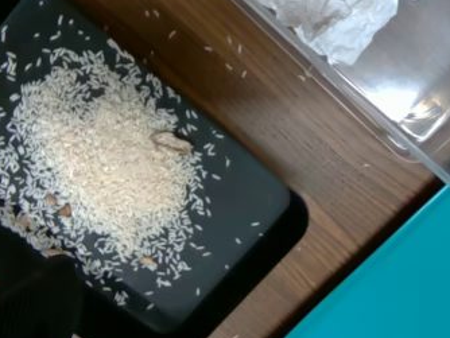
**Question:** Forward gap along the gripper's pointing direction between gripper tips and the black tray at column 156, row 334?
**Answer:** 18.0 centimeters

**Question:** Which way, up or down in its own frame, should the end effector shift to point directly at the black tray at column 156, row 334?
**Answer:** down

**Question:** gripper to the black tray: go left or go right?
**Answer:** left

